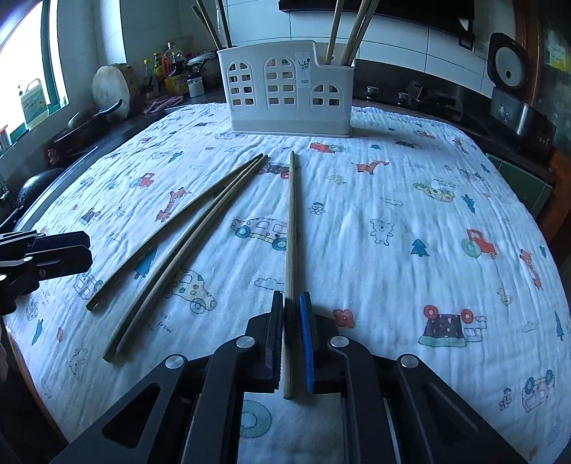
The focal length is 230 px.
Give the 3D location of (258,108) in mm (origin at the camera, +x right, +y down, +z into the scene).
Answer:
(-40, -182, 300)

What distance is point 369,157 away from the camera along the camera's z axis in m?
0.253

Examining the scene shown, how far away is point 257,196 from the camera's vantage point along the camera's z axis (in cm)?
20.2

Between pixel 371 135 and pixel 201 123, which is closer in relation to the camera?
pixel 371 135

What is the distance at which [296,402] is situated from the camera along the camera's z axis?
8.8 cm

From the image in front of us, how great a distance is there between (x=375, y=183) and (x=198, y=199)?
0.171 meters

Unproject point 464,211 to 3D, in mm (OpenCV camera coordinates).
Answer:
(182, -23, 180)

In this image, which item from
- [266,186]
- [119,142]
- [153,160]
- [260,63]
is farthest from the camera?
[119,142]

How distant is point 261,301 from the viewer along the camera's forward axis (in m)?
0.130

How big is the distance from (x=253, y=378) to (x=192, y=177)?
0.231 meters

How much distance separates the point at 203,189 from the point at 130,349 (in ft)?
0.538

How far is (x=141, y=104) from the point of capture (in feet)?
2.364

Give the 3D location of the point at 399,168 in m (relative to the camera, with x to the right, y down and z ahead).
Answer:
(0.131, -0.075, 0.234)

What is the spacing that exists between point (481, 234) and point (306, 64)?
0.279m

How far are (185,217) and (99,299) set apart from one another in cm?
10.6

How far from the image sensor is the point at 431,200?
0.631 feet

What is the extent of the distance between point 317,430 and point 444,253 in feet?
0.493

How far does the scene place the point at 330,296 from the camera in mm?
131

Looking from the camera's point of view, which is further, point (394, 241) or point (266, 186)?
point (266, 186)

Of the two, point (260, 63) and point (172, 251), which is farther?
point (260, 63)

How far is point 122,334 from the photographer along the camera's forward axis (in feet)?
0.356

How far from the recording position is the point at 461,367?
8.5 cm

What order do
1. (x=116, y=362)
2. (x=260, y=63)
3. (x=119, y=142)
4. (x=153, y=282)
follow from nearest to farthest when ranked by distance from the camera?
(x=116, y=362) → (x=153, y=282) → (x=260, y=63) → (x=119, y=142)
